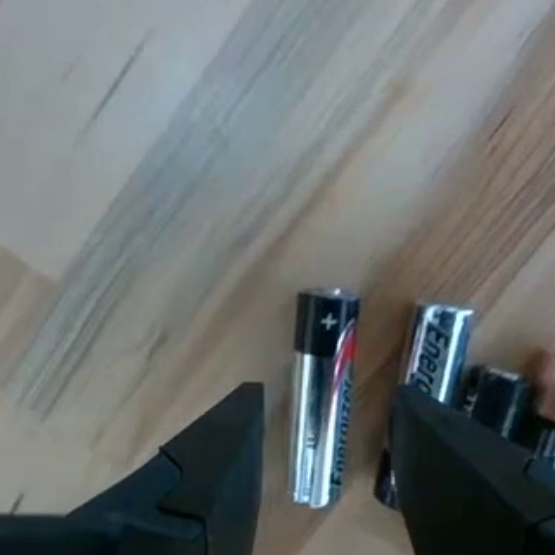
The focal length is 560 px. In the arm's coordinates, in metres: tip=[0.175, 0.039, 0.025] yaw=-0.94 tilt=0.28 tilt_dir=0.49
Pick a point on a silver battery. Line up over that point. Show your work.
Silver battery: at (327, 346)
Where the gripper would land: (321, 396)
Offset right in the image ≈ 0.001 m
Offset up in the image ≈ 0.012 m
Image right, in the arm's axes = (cos(yaw), sin(yaw)) = (cos(-0.94), sin(-0.94)) = (0.590, -0.808)
Image up, in the arm's axes = (-sin(yaw), cos(yaw)) = (0.808, 0.590)
Move = offset right * image right + offset up * image up = 0.001 * (0.590, -0.808) + 0.012 * (0.808, 0.590) = (0.010, 0.006) m
New position = tip + move = (0.175, 0.039) + (0.010, 0.006) = (0.185, 0.045) m
Length of the move = sqrt(0.010^2 + 0.006^2) = 0.012 m
Lined up already (within 0.02 m)? 0.012 < 0.02, so yes
